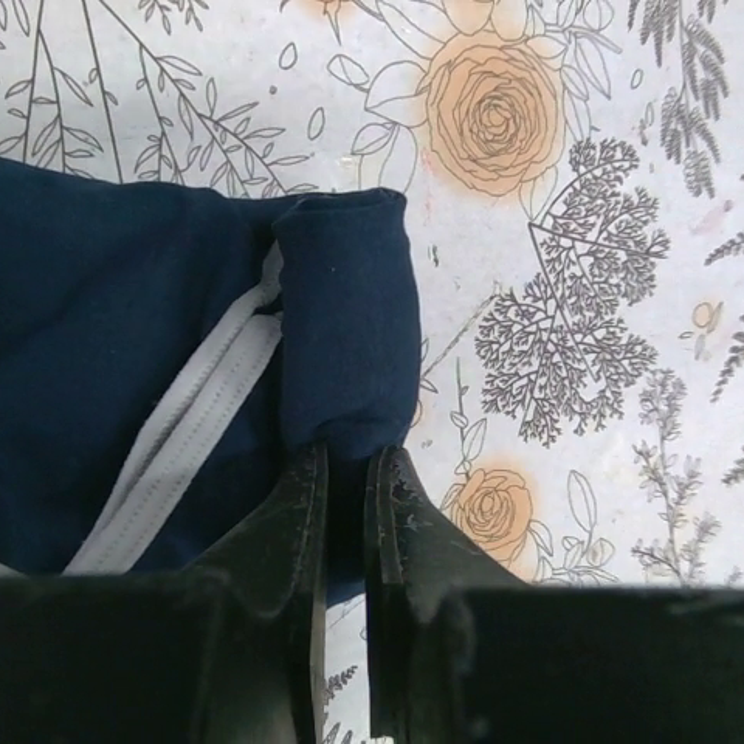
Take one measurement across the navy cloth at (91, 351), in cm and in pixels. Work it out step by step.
Actual size ≈ 7.6 cm
Opposite edges: (71, 556), (108, 185)
Size in the image = √((108 − 71)² + (556 − 185)²) = 373 px
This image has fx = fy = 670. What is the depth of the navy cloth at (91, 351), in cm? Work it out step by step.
Distance = focal length × actual size ÷ size in the image = 670 × 7.6 ÷ 373 = 13.7 cm
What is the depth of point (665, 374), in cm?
20.0
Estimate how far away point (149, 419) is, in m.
0.136
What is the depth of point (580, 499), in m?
0.196
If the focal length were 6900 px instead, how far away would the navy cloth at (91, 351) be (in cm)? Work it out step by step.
Distance = focal length × actual size ÷ size in the image = 6900 × 7.6 ÷ 373 = 140.6 cm
